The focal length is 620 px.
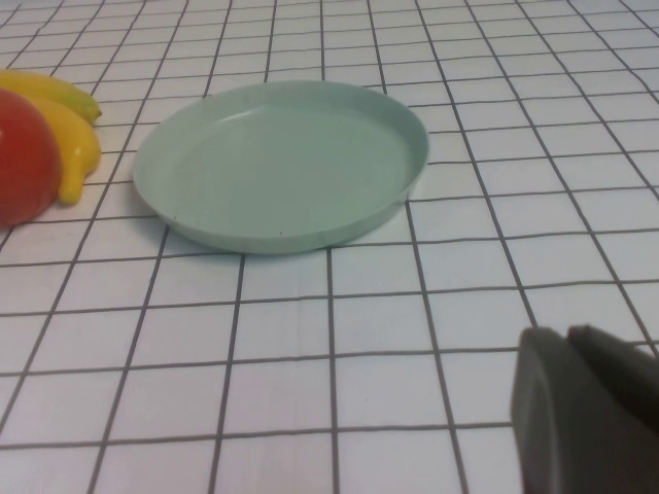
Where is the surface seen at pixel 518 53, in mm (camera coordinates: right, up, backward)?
(164, 178, -540)

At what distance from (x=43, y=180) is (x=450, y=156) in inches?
10.00

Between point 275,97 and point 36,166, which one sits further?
point 275,97

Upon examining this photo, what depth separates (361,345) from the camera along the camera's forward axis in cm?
29.5

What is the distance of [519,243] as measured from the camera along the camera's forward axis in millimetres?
348

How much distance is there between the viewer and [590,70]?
1.665ft

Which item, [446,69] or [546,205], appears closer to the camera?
[546,205]

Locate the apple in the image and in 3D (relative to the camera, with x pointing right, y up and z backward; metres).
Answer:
[23,154], at (-0.169, 0.059, -0.350)

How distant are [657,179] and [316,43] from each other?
0.328 m

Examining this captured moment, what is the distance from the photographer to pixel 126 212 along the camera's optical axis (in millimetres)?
386

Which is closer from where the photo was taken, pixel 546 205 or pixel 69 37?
pixel 546 205

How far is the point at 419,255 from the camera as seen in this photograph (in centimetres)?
34.3

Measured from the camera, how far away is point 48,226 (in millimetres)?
380

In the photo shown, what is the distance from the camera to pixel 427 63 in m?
0.534

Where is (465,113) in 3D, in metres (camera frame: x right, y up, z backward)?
(0.102, 0.109, -0.465)

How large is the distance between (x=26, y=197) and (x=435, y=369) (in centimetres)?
24.9

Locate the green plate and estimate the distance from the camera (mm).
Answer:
(279, 166), 413 mm

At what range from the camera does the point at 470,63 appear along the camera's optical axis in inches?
20.85

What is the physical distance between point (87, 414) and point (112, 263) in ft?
0.331
